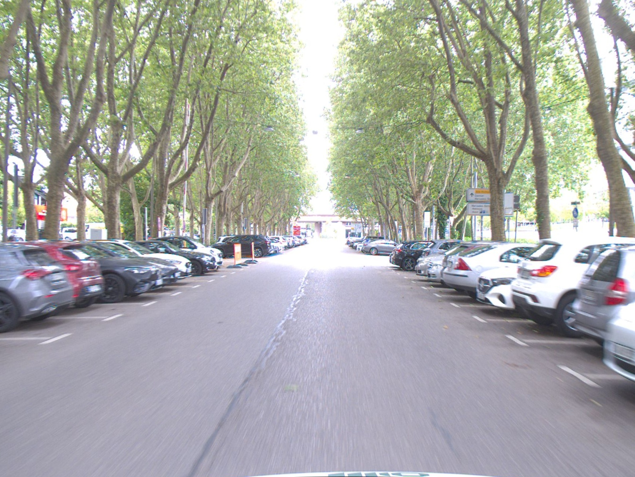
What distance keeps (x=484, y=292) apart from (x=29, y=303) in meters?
8.74

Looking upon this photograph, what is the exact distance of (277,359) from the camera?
307 inches

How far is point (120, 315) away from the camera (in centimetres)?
1276

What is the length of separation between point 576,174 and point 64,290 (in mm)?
48488

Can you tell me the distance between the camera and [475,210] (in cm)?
3559

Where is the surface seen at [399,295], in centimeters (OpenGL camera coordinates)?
(219, -145, -1713)

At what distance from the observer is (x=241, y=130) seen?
50.2 metres

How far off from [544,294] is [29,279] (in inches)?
332

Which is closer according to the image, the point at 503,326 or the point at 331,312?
the point at 503,326

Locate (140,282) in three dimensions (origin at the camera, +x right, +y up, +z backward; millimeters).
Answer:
(-4160, -972, -15252)

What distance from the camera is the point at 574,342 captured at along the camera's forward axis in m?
9.50

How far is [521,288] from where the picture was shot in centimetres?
1111

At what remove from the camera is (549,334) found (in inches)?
404

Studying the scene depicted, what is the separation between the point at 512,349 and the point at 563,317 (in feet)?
6.90

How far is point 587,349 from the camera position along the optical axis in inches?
353

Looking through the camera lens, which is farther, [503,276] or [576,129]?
[576,129]

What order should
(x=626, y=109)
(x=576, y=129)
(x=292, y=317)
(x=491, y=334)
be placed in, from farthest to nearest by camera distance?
(x=576, y=129)
(x=626, y=109)
(x=292, y=317)
(x=491, y=334)

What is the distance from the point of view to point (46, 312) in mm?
10846

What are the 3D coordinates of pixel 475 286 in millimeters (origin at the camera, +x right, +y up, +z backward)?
(3824, -1100, -15374)

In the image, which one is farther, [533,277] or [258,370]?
[533,277]

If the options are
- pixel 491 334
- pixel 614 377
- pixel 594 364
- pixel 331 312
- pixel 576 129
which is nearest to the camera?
pixel 614 377

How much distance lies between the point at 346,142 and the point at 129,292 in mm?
50897

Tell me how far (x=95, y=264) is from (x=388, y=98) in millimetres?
22433
